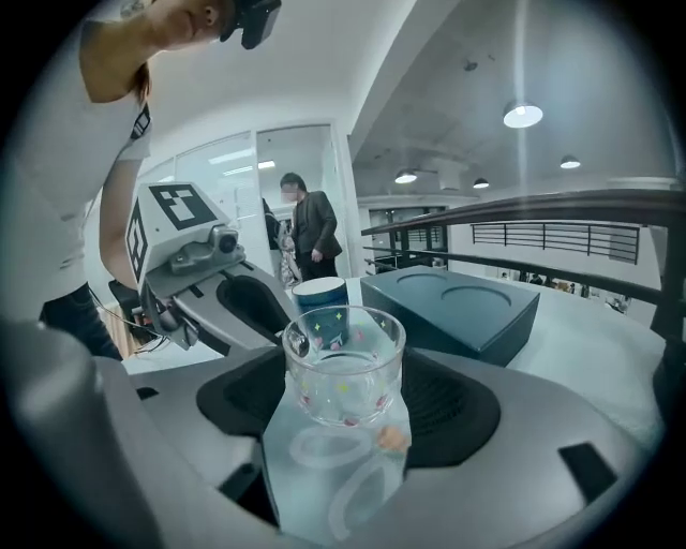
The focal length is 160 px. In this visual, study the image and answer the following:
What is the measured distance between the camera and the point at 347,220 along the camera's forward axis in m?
1.745

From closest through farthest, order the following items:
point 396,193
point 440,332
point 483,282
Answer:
point 440,332, point 483,282, point 396,193

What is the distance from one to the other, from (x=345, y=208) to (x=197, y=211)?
1.732m

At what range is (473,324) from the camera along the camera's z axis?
0.115 meters

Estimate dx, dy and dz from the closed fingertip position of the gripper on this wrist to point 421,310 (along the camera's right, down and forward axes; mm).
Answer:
(89, -13, 51)

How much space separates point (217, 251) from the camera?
0.126 meters

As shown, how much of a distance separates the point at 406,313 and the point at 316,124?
224.7 centimetres

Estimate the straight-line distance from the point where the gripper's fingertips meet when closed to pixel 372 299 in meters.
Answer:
0.164

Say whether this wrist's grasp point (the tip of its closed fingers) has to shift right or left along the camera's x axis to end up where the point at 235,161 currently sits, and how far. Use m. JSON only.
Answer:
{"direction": "left", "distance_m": 1.218}

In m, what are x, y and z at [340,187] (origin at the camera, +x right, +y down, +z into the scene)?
(-0.038, -0.945, 1.686)

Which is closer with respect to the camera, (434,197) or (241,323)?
(241,323)

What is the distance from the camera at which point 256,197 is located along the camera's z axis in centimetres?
154.0

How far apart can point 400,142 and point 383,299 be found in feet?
14.653

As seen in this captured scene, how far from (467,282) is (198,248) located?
1.064 feet

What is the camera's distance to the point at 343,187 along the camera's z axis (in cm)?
167.1

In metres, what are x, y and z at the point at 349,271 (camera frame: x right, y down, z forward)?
(0.072, -0.001, 1.873)

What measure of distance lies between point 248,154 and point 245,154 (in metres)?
0.027

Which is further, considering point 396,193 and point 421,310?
point 396,193

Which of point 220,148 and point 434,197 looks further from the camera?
point 434,197

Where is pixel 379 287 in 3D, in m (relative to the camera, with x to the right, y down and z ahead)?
(0.055, 0.024, 0.243)

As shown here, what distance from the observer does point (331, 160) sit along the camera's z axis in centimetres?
173.2

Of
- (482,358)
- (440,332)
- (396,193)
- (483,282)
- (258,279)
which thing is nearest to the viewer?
(482,358)

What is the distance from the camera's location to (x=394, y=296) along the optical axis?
204mm

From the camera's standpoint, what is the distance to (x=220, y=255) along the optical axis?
13.1cm

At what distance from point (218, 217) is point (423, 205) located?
6.085 m

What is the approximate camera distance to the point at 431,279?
24.5cm
